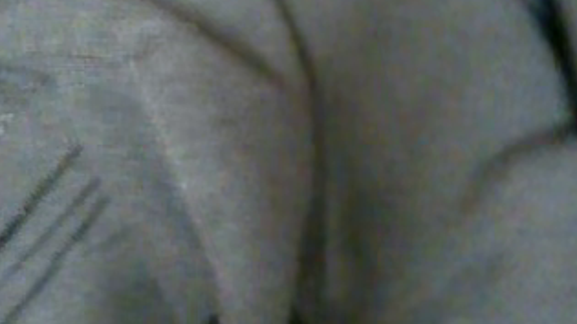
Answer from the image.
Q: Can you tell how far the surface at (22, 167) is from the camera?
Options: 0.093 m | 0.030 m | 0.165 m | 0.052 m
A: 0.093 m
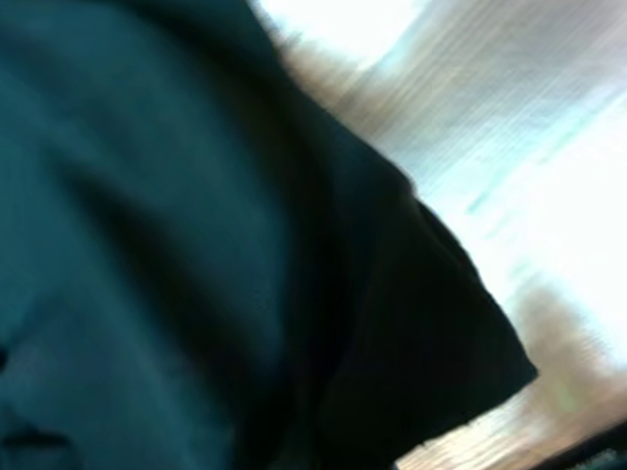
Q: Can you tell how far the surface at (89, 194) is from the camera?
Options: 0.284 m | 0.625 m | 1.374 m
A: 0.284 m
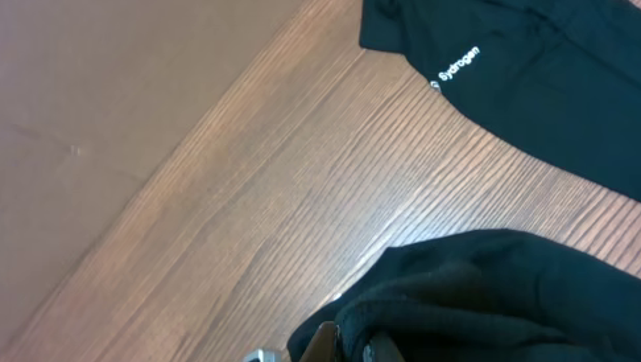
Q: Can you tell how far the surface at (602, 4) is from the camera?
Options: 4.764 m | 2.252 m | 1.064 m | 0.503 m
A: 0.503 m
